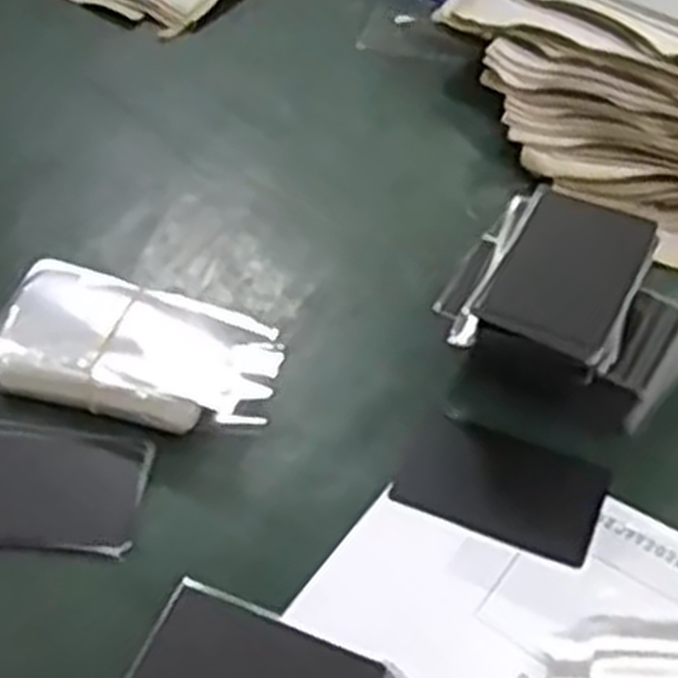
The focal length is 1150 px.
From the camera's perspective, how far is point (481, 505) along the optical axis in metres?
0.493

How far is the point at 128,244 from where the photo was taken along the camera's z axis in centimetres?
57.6

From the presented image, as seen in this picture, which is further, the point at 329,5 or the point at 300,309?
the point at 329,5

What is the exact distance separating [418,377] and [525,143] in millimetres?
173

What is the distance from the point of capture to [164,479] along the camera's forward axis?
1.640 feet

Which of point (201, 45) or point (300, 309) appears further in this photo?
point (201, 45)

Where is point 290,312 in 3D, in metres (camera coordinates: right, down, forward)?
(-0.024, -0.013, 0.563)

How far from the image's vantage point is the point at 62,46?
28.05 inches

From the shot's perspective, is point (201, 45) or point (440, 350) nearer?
point (440, 350)

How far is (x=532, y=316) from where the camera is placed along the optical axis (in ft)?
1.595

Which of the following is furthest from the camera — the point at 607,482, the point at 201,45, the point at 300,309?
the point at 201,45

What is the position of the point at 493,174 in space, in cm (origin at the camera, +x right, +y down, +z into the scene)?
(8.6, -9.2, 64.6)

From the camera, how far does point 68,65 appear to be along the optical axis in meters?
0.694

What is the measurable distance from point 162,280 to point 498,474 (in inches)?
7.42

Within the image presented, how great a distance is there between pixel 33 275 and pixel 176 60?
0.226 meters

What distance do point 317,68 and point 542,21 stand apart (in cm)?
13.5

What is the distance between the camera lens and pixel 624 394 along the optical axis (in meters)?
0.517

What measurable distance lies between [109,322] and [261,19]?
300 mm

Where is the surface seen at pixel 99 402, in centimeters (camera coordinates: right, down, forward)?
(-10.7, 2.9, 50.9)

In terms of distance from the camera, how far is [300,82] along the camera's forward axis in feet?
2.242

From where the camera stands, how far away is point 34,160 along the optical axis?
24.87 inches

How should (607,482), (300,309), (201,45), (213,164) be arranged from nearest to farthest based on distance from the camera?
(607,482)
(300,309)
(213,164)
(201,45)

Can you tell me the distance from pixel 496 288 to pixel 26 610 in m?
0.235
